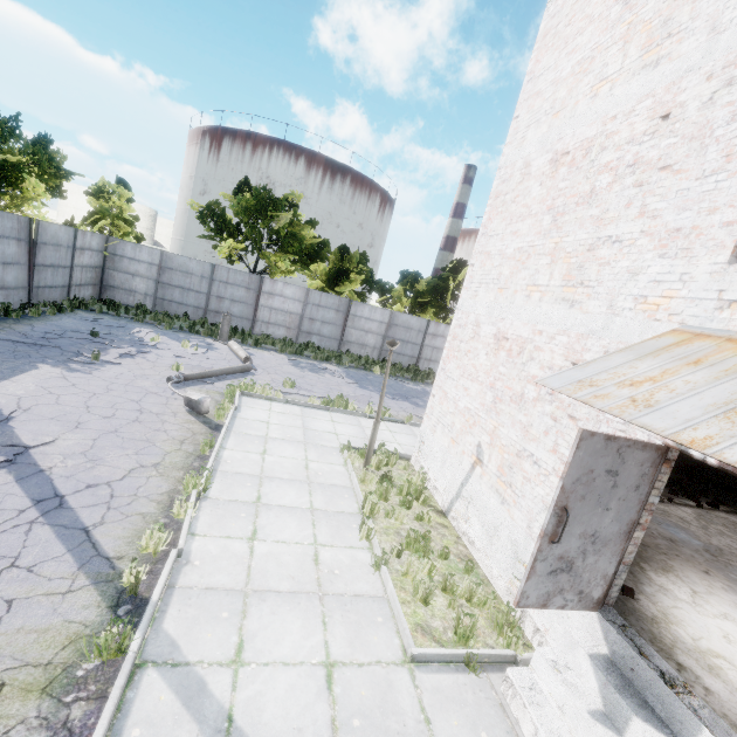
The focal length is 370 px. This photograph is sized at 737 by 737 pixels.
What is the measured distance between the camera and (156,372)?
40.6 ft

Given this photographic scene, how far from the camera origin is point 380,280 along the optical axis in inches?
1248

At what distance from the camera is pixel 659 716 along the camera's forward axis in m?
3.69

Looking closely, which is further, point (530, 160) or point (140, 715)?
point (530, 160)

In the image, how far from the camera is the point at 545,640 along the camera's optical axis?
513 centimetres

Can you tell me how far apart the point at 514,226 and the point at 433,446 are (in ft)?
17.8

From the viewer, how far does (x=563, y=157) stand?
270 inches

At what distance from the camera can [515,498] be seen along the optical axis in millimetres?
6249

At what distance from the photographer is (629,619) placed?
4519 millimetres

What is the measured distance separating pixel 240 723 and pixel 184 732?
1.57 feet

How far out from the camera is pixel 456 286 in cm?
3047

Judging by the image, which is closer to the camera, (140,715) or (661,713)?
(140,715)

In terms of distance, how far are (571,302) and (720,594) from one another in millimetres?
4893

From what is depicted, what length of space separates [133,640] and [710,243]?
7439mm

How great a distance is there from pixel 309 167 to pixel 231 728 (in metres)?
89.0

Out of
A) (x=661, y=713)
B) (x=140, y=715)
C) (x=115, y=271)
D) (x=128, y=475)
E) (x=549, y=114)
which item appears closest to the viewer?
(x=140, y=715)

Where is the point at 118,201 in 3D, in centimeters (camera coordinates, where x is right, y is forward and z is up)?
(-1465, 2200, 979)

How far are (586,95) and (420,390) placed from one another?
606 inches

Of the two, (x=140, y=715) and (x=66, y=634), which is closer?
(x=140, y=715)

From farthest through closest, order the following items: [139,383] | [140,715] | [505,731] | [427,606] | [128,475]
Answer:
1. [139,383]
2. [128,475]
3. [427,606]
4. [505,731]
5. [140,715]

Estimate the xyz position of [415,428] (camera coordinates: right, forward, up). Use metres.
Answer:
(1.73, 13.68, -2.20)

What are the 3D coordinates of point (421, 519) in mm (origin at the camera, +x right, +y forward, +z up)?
(1091, 7670, -3095)

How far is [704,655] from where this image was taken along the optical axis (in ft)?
13.9
